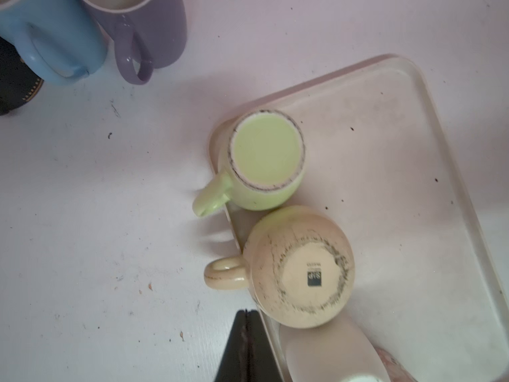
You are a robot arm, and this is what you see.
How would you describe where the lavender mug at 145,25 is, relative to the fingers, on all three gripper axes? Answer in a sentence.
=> In the tool frame, the lavender mug at 145,25 is offset from the fingertips by 8.9 cm to the left, 12.6 cm up and 18.7 cm forward.
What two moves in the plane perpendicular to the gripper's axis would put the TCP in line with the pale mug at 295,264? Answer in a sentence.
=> In the gripper's frame, pointing the fingers straight at the pale mug at 295,264 calls for a shift of 3.9 cm to the right and 3.3 cm down.
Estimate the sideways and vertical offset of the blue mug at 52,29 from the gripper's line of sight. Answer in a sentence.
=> Getting the TCP in line with the blue mug at 52,29 takes 16.5 cm to the left and 12.1 cm up.
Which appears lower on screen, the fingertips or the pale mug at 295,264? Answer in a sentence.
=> The fingertips are lower in the image.
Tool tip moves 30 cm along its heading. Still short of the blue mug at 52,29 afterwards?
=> no
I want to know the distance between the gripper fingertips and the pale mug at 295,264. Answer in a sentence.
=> Measured from the fingertips, the pale mug at 295,264 is 8.7 cm away.
